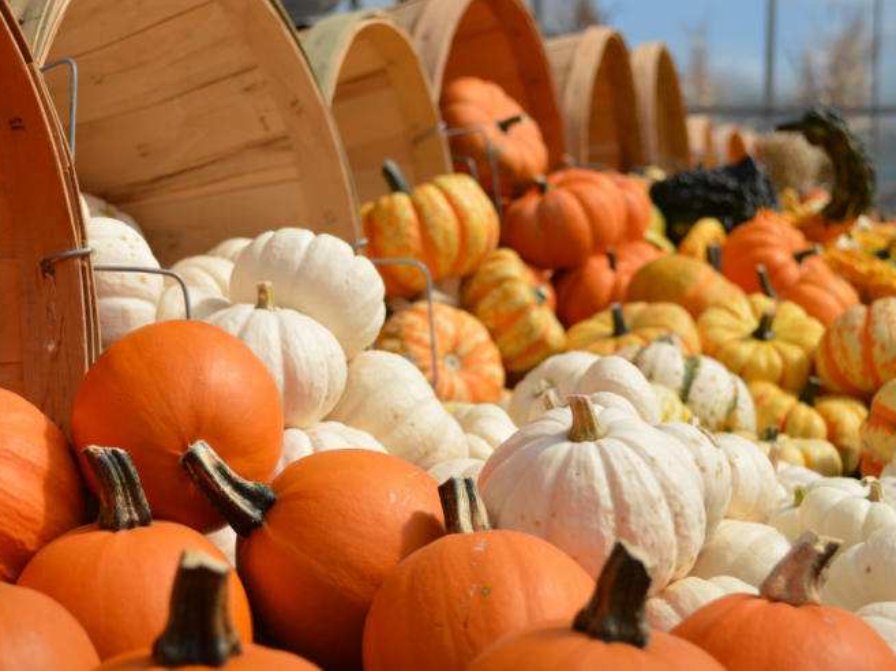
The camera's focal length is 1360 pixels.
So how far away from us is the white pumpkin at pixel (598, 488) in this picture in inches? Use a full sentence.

The white pumpkin at pixel (598, 488) has a depth from the camera of 23.9 inches.

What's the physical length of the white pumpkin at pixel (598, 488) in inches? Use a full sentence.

Tip to tip, the white pumpkin at pixel (598, 488) measures about 4.0 inches.

